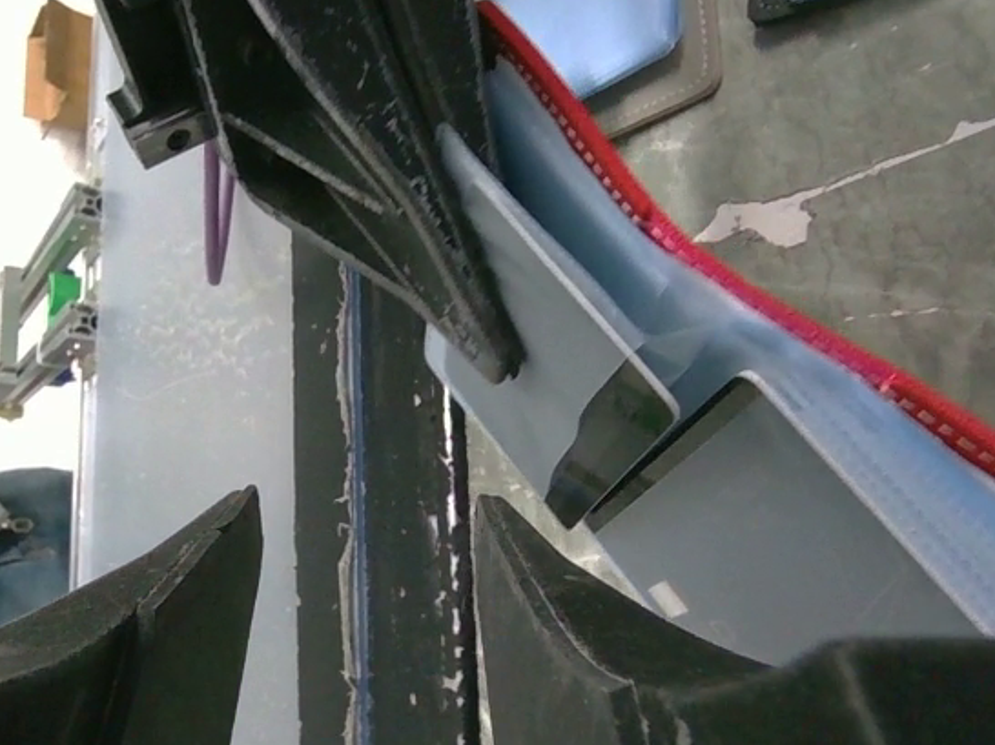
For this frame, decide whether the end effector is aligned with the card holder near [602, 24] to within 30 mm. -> No.
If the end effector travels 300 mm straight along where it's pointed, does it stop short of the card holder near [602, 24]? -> No.
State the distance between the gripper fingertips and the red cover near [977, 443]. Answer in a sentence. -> The gap is 97 mm.
